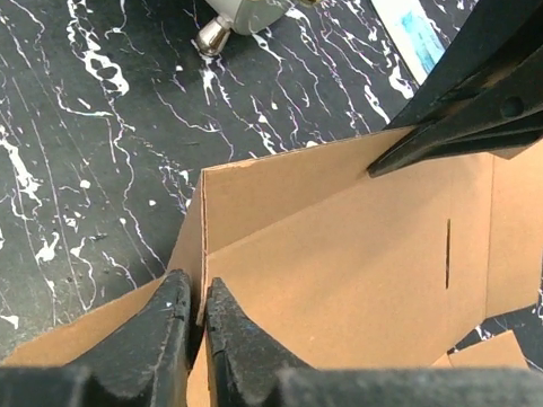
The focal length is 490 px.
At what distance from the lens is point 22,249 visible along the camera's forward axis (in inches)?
11.24

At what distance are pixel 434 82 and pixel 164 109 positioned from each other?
22.1 centimetres

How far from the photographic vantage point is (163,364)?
0.083 m

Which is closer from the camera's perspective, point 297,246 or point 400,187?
point 297,246

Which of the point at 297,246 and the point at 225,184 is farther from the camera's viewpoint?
the point at 297,246

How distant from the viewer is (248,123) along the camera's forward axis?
418 millimetres

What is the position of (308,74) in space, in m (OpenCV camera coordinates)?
(0.034, -0.122, 0.479)

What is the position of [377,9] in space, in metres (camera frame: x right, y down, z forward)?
(0.116, -0.215, 0.573)

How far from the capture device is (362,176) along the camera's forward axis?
263mm

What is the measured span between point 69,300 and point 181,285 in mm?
189

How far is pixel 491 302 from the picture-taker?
475mm

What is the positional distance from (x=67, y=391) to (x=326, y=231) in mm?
230

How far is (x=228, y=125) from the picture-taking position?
0.406 meters

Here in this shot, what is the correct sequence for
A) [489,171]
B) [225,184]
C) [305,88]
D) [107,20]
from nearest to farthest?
1. [225,184]
2. [107,20]
3. [489,171]
4. [305,88]

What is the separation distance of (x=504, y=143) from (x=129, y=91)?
0.843 ft

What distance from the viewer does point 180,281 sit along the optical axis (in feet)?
0.457

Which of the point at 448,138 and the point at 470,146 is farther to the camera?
the point at 470,146

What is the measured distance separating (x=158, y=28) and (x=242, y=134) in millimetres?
114

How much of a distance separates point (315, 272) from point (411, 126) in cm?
8.6

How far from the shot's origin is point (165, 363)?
8.4cm

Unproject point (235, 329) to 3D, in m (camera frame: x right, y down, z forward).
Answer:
(-0.007, 0.026, 0.099)

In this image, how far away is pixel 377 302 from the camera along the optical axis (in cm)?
32.7

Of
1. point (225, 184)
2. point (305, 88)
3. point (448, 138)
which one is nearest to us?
point (225, 184)
